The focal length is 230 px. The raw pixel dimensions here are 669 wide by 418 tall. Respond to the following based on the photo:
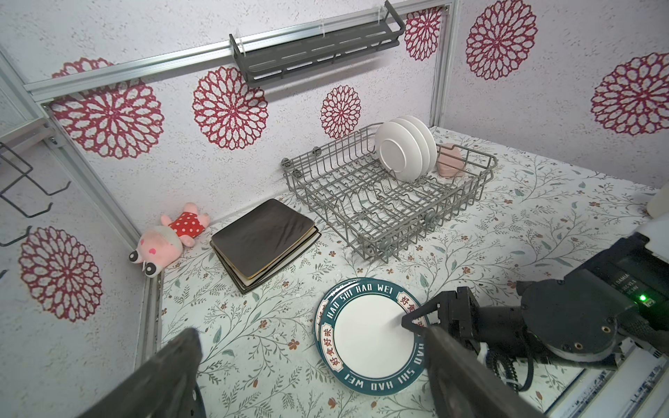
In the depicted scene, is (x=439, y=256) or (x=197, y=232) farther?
(x=197, y=232)

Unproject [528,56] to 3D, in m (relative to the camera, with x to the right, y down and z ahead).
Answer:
(0.645, -0.422, 0.700)

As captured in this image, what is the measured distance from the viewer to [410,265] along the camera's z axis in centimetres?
49.9

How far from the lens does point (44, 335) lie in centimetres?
34.1

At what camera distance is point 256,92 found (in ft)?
2.229

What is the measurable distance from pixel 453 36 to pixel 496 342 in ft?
3.223

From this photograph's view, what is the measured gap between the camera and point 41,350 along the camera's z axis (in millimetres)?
328

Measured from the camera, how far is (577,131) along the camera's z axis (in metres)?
0.667

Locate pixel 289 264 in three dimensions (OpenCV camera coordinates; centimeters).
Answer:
(-5.8, 12.2, 53.5)

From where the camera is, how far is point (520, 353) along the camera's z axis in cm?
26.2

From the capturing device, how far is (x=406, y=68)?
87.7 centimetres

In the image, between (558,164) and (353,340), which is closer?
(353,340)

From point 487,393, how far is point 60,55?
2.543 ft

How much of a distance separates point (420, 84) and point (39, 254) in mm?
1173

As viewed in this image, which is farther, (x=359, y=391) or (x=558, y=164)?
(x=558, y=164)

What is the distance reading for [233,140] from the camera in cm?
70.8

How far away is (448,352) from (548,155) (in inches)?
39.19

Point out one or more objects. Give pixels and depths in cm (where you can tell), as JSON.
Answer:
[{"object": "grey wire dish rack", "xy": [485, 174]}, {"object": "pink block", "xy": [449, 163], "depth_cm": 70.2}]
